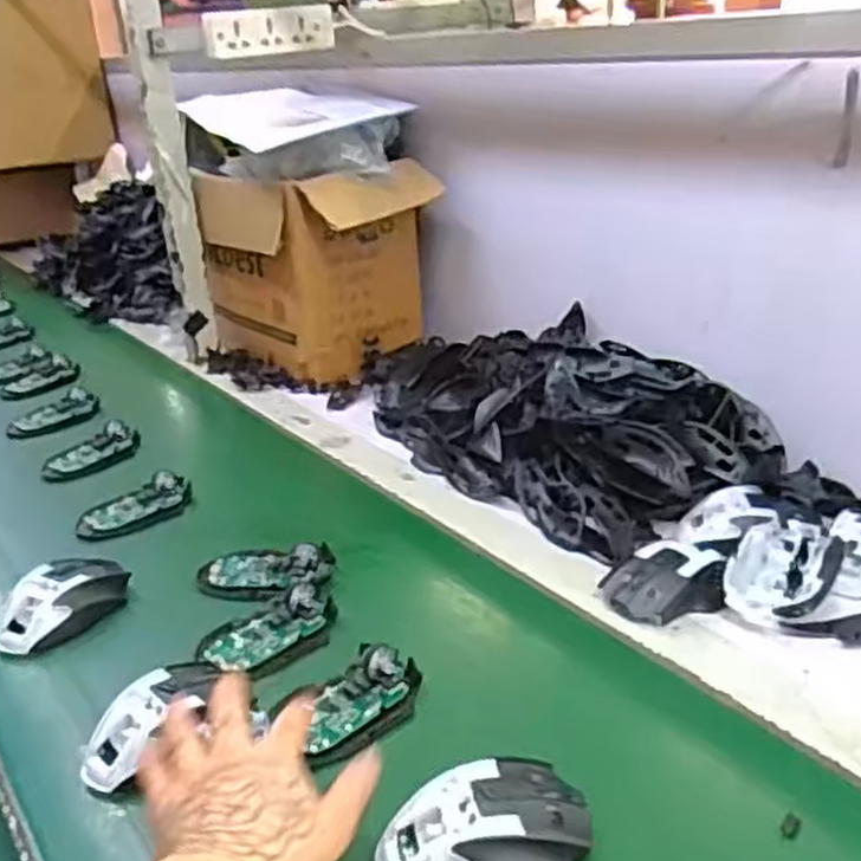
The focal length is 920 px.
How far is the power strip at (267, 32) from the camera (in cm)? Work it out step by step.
Edge pixels: (203, 38), (335, 25)
Physical span ≈ 16.9 cm
Span in the image = √((335 − 203)² + (38 − 25)²) = 133 px
Distance from the camera = focal length × physical span / span in the image = 920 × 16.9 / 133 = 116.9 cm
